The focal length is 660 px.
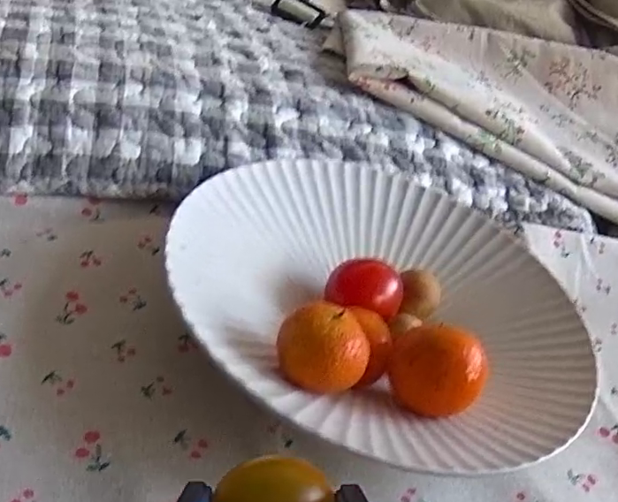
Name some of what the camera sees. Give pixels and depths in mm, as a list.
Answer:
- white ribbed bowl [549,316]: 336 mm

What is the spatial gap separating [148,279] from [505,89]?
0.412 meters

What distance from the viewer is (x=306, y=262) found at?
0.347m

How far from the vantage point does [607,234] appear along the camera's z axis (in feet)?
1.613

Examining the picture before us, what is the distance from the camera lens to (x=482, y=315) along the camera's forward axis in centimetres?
34.7

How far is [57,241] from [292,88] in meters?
0.194

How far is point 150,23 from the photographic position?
1.474ft

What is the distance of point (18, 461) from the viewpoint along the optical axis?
21.8 centimetres

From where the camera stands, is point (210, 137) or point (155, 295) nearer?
point (155, 295)

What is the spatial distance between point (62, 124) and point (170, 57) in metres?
0.093

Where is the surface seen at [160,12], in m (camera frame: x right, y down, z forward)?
(-0.111, -0.187, 0.479)

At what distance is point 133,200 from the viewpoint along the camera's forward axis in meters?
0.368

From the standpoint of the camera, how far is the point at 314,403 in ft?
0.814

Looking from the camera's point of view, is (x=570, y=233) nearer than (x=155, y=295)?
No

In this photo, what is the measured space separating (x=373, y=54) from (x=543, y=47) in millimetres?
222

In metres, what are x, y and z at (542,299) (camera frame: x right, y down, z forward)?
(0.128, 0.024, 0.346)

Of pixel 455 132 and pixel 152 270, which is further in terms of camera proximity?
pixel 455 132

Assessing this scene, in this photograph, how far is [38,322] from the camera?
0.275 metres
